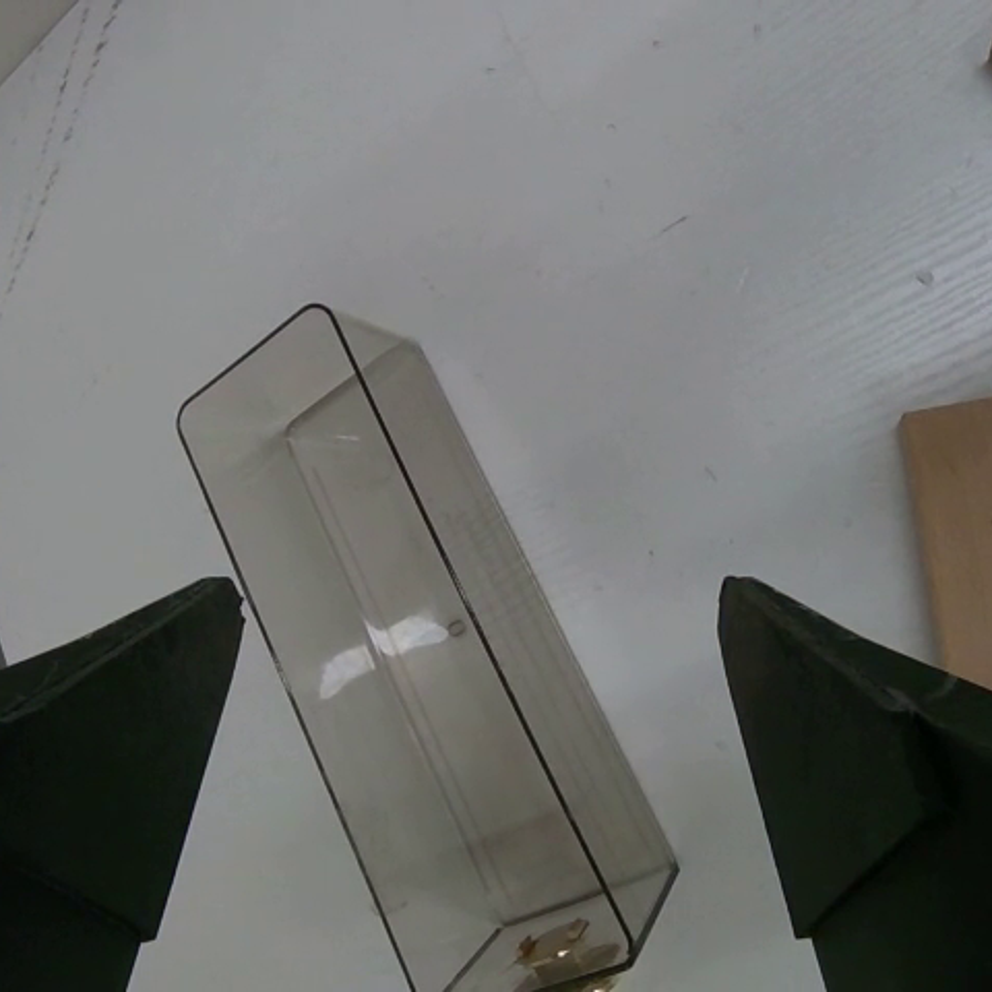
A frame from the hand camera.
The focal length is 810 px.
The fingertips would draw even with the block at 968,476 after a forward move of 7 centimeters.
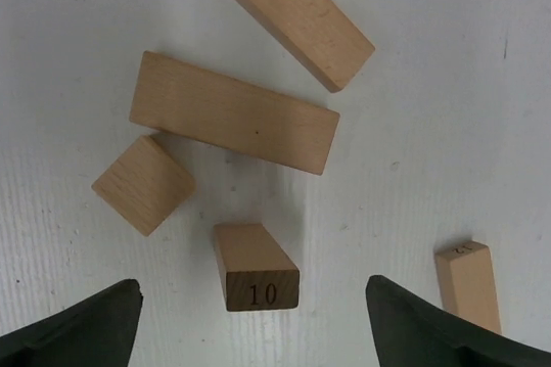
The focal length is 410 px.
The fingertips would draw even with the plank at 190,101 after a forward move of 7 centimeters.
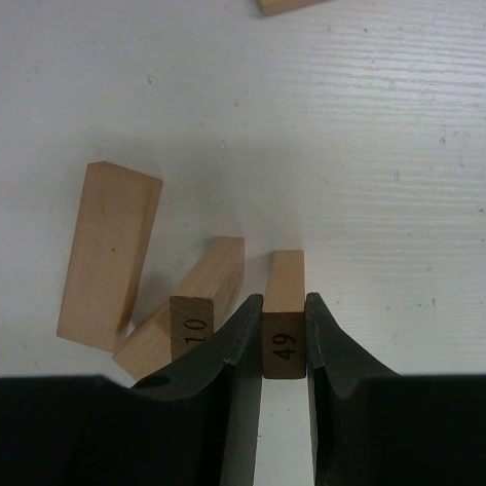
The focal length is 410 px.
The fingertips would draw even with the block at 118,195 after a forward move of 5 centimeters.
